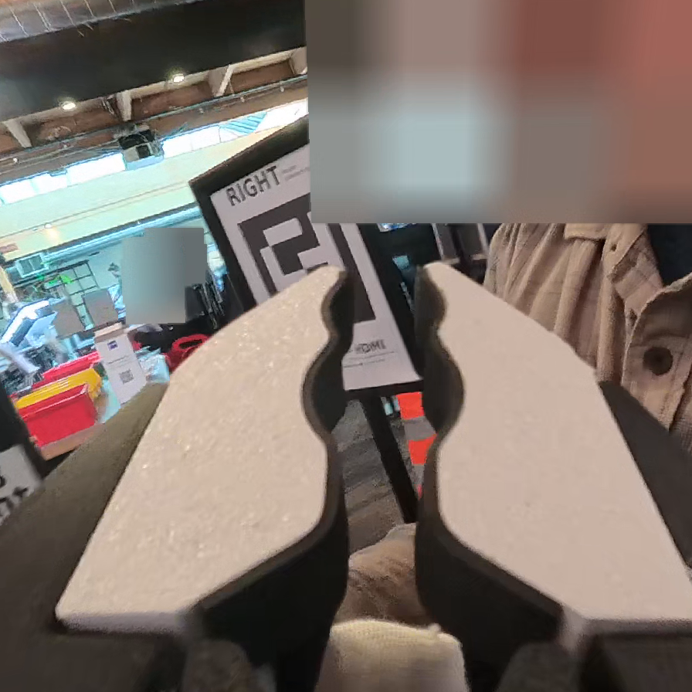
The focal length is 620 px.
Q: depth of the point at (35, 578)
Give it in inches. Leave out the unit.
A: 2.7
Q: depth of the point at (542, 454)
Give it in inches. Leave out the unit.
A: 3.2
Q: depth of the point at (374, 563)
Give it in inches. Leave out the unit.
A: 15.4
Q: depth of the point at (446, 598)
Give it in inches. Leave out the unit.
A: 2.8
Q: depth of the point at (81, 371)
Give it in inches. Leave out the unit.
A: 103.9
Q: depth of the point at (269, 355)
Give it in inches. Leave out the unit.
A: 3.9
